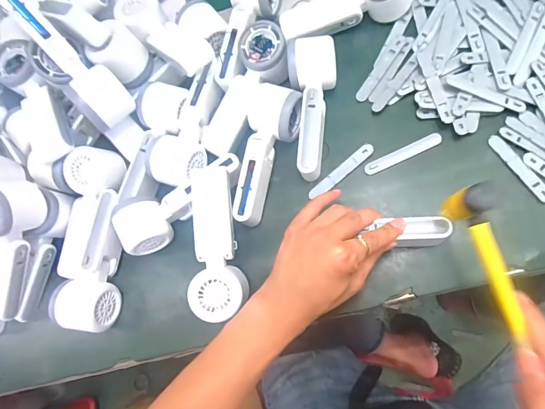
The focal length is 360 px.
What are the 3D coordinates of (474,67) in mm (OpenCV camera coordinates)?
(236, -158, 419)

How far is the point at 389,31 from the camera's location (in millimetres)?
472

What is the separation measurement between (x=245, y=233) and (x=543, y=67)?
0.390m

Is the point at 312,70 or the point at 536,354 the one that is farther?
the point at 312,70

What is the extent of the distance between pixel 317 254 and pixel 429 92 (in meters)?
0.247

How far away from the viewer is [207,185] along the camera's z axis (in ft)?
1.340

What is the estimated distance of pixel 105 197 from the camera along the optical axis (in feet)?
1.502

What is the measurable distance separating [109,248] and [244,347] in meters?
0.226

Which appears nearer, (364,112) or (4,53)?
(364,112)

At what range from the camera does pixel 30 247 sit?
452mm

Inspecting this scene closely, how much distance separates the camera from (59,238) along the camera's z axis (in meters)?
0.485

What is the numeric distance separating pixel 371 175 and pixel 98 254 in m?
0.334

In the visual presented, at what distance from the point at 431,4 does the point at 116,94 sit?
39.3cm

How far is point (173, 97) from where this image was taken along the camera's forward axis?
0.466 meters

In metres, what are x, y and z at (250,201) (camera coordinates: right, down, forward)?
(-0.023, -0.002, 0.417)

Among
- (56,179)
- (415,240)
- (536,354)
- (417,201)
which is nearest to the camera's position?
(536,354)

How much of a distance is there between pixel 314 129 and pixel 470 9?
0.792 feet

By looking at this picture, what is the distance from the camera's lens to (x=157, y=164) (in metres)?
0.453

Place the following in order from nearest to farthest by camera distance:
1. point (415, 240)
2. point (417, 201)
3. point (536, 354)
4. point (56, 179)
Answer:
point (536, 354)
point (415, 240)
point (417, 201)
point (56, 179)

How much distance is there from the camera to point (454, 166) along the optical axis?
16.13 inches

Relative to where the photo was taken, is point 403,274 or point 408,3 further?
point 408,3

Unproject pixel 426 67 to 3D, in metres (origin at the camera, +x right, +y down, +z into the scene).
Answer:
(0.183, -0.160, 0.429)

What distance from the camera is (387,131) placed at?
1.446 ft
